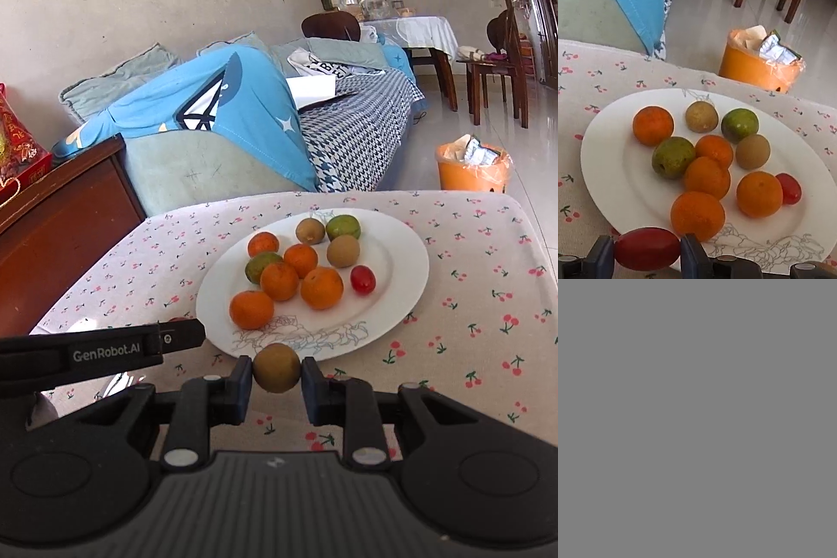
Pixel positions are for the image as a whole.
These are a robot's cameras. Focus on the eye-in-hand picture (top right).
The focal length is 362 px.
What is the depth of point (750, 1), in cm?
220.5
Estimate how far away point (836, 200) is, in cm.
26.3
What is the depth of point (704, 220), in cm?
20.7
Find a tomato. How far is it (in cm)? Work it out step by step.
Position in the image: (646, 249)
Edge pixels: (647, 227), (647, 271)
Apparent size = 271 − 227 = 44 px
Actual size ≈ 1.7 cm
Depth = focal length × actual size ÷ apparent size = 362 × 1.7 ÷ 44 = 14.0 cm
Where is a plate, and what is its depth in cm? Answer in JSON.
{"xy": [611, 180], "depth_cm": 23.8}
